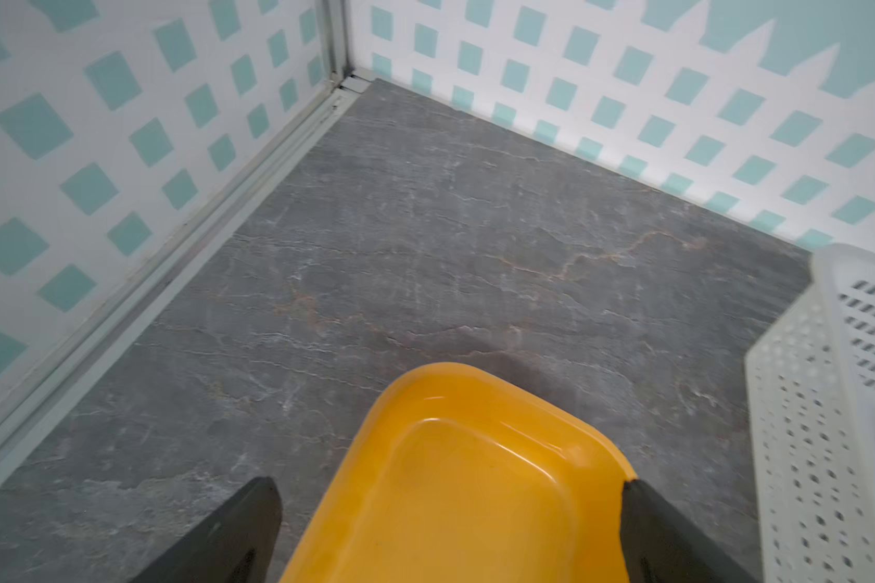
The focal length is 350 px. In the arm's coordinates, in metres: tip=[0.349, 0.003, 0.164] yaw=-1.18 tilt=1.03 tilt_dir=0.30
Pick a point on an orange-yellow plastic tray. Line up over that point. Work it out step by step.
Orange-yellow plastic tray: at (466, 523)
Spot straight below the gripper: (407, 521)
Error right in the image: about 0.038 m
Error up in the image: about 0.000 m
Image right, in the arm's axes = (cos(yaw), sin(yaw)) = (cos(-1.18), sin(-1.18)) = (0.381, -0.925)
Image up, in the arm's axes = (-sin(yaw), cos(yaw)) = (0.925, 0.381)
Move = error right * image right + error up * image up = 0.038 * (0.381, -0.925) + 0.000 * (0.925, 0.381) = (0.014, -0.035) m
New position = tip + move = (0.349, 0.003) + (0.014, -0.035) = (0.363, -0.032) m
Length of the move = sqrt(0.014^2 + (-0.035)^2) = 0.038 m
Lined up before the move (within 0.02 m)? 0.038 >= 0.02, so no
